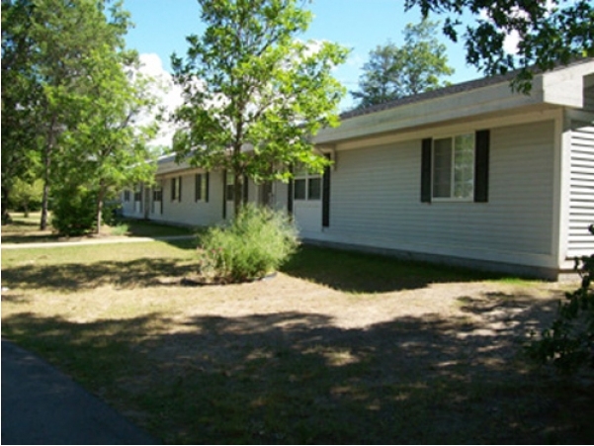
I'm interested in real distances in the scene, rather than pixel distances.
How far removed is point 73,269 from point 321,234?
23.0ft

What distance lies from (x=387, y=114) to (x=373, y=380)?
876cm

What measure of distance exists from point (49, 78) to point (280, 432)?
82.0ft

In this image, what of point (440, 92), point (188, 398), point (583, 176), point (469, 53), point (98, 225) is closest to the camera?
point (188, 398)

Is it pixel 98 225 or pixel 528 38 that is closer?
pixel 528 38

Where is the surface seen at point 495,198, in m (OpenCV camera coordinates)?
(3.91, -0.49, 10.84)

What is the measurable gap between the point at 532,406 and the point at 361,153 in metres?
11.2

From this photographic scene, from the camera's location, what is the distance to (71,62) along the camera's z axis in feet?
77.6

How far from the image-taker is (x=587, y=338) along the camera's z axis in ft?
13.7

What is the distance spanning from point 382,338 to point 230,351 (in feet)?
5.68

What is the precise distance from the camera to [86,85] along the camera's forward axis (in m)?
22.4

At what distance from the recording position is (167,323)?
7.30 metres

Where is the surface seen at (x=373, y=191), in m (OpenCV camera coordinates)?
(1.99, -0.83, 14.40)

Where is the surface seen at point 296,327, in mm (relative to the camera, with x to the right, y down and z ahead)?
(-12, 1320, 6941)

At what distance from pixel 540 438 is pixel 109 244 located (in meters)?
16.5

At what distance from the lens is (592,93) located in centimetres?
991

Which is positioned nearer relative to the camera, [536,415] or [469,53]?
[536,415]

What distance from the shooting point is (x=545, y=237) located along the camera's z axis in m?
9.87

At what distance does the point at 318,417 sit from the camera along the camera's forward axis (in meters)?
4.07

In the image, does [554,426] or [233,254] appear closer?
[554,426]

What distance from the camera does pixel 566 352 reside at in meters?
4.22

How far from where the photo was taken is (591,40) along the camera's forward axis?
5.23 metres

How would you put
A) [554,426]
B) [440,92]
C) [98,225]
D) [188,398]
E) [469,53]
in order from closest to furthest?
[554,426], [188,398], [469,53], [440,92], [98,225]
